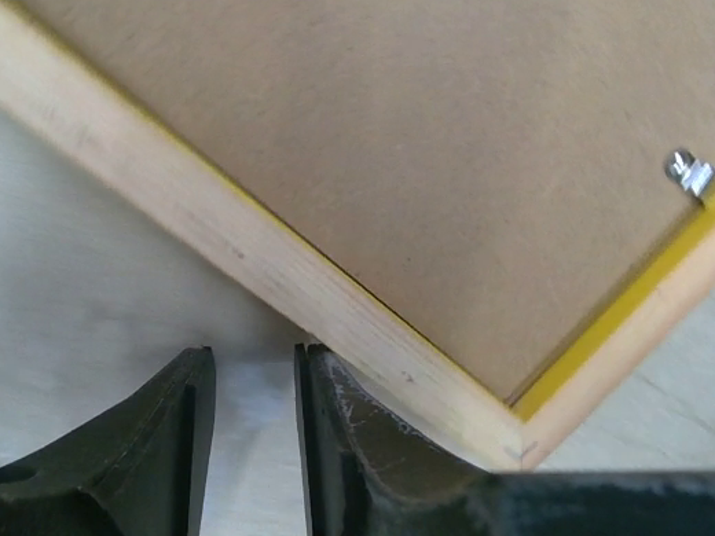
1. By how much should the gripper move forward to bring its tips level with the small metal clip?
4.7cm.
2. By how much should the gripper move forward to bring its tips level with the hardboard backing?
4.5cm.
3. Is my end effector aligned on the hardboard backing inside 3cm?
No.
